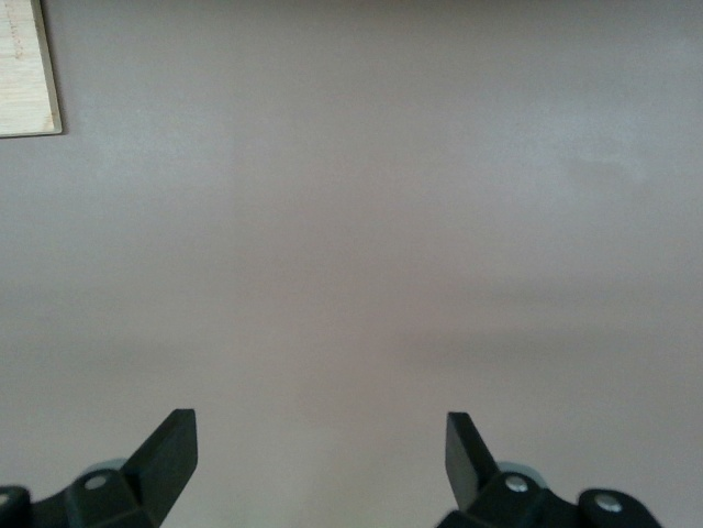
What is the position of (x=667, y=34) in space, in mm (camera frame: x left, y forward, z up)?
(-415, 560, 306)

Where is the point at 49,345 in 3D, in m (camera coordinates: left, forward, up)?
(0.438, 0.606, -0.115)

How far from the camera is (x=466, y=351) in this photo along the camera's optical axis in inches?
24.74

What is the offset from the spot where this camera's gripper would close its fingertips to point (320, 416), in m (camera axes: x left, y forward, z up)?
(0.040, 0.474, -0.167)

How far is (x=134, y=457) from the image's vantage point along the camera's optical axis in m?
0.117

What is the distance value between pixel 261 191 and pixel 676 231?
0.593m

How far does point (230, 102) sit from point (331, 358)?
0.379 m

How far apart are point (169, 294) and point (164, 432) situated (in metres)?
0.511

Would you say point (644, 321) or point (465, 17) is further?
point (644, 321)

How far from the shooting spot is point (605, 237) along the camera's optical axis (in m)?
0.606

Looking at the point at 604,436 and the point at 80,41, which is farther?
the point at 604,436

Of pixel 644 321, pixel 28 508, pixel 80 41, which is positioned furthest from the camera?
pixel 644 321

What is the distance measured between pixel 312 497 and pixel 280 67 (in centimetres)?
63.1

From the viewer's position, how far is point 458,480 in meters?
0.127

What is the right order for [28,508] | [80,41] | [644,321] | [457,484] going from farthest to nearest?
[644,321]
[80,41]
[457,484]
[28,508]

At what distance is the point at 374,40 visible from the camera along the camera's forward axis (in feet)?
1.807

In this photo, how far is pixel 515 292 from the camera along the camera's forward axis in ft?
2.019

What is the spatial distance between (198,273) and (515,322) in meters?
0.463

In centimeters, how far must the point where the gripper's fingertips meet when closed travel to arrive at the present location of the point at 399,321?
46.0

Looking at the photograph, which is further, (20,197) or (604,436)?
(604,436)

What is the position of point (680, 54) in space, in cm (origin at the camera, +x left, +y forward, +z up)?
(-43.7, 56.5, 28.3)

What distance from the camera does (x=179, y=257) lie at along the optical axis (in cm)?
59.1

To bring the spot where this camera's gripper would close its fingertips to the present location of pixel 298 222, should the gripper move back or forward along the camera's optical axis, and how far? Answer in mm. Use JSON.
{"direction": "forward", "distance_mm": 425}

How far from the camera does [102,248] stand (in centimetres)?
58.6

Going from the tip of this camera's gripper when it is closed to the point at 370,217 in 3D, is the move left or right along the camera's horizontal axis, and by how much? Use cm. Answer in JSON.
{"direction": "right", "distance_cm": 3.4}

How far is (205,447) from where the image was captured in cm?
64.0

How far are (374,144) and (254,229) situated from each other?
0.200 metres
